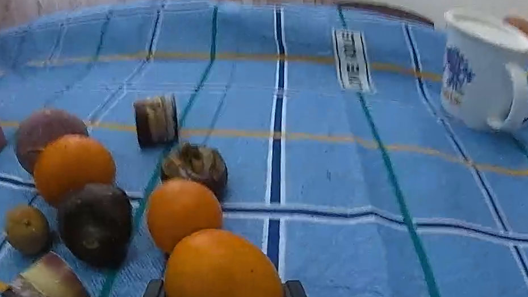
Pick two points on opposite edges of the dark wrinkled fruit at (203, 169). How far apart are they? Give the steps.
Actual size: about 3.7 cm
Edges: (167, 156), (227, 178)
Size in pixels = sqrt((227 - 167)^2 + (178 - 156)^2) = 64 px
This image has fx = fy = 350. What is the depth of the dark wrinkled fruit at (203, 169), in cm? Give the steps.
Depth = focal length * actual size / size in pixels = 350 * 3.7 / 64 = 20.2 cm
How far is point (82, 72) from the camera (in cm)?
38.1
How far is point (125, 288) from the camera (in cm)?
15.4
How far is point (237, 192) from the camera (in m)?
0.199
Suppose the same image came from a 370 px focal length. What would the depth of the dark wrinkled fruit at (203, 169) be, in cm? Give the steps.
Depth = focal length * actual size / size in pixels = 370 * 3.7 / 64 = 21.4 cm
